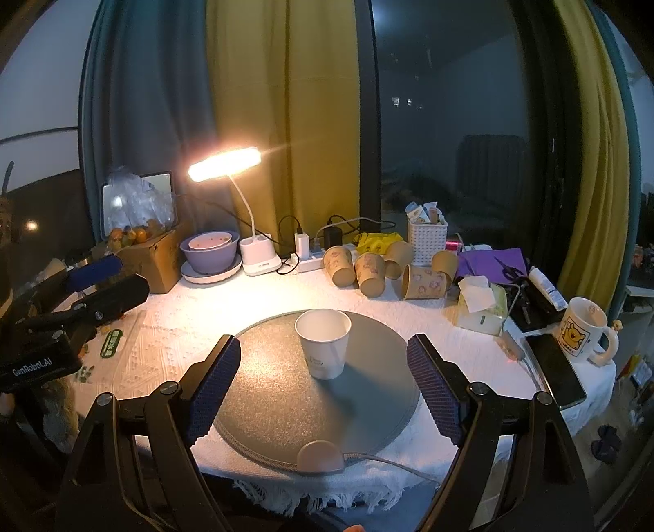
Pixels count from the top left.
If the white basket located at (428, 239) were knocked straight sideways toward the closer of the photo's left and right edges, which edge would it head for, left or right?
Answer:
right
Advising a photographer using on-camera flash on two matching objects: which risks being overexposed, the desk lamp located at (257, 252) or the cup located at (323, 329)?
Answer:
the cup
